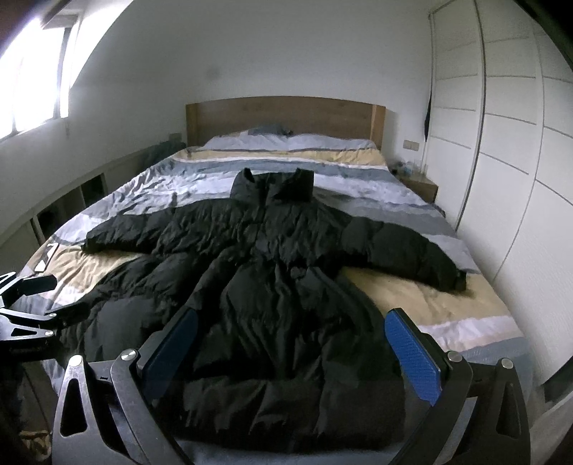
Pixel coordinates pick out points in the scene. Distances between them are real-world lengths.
Query: How much is the distance from the spot at pixel [265, 111] to the spot at pixel [376, 264]?
Result: Best guess: 178.9 cm.
Query: From the camera's point of view, is the spot at pixel [376, 264] or the spot at pixel [376, 410] farther away?
Result: The spot at pixel [376, 264] is the farther one.
Query: Okay, the spot at pixel [343, 393] versus the spot at pixel [419, 144]: which one's closer to the camera?
Result: The spot at pixel [343, 393] is closer.
Query: Farther one, the spot at pixel [265, 111] or the spot at pixel [135, 209]?
Result: The spot at pixel [265, 111], it's more distant.
Query: Along the viewing direction, how far away is the spot at pixel [213, 246]?
Result: Estimated at 45.3 cm.
Query: how far is the spot at pixel [135, 209] from the spot at pixel [376, 410] in real life
Result: Roughly 97.7 cm in a straight line.
